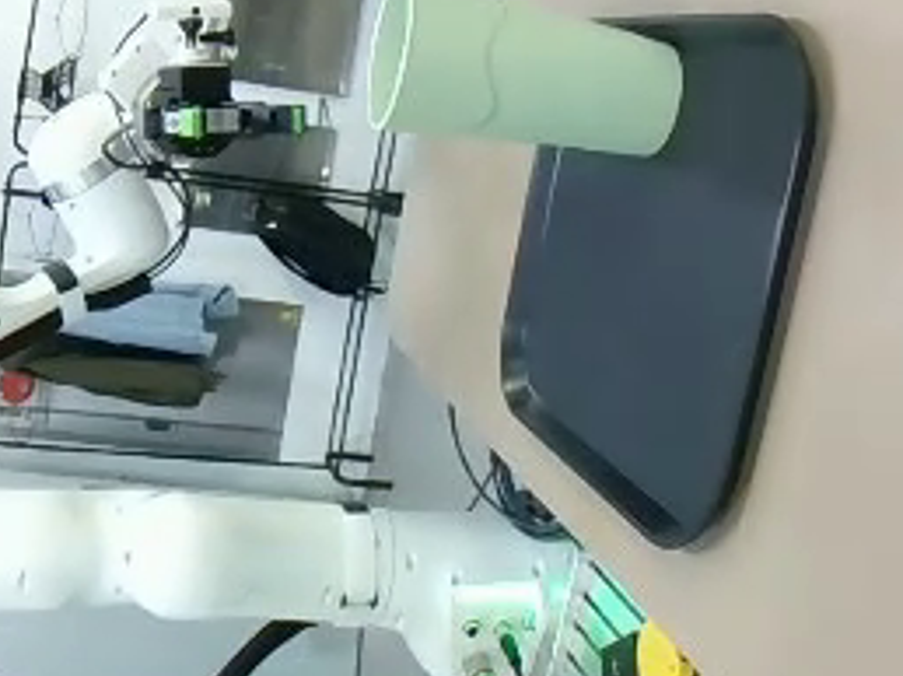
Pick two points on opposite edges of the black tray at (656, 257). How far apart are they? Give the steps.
Real size ~ 26.4 cm
Opposite edges: (607, 498), (703, 17)
Apparent size = sqrt((703 - 607)**2 + (498 - 17)**2) = 490 px
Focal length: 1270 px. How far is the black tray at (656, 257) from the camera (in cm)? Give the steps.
Depth = focal length * real size / apparent size = 1270 * 26.4 / 490 = 68.4 cm
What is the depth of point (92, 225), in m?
1.19
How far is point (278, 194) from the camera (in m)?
4.21
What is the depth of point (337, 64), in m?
4.29
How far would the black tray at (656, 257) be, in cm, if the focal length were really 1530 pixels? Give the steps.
Depth = focal length * real size / apparent size = 1530 * 26.4 / 490 = 82.4 cm
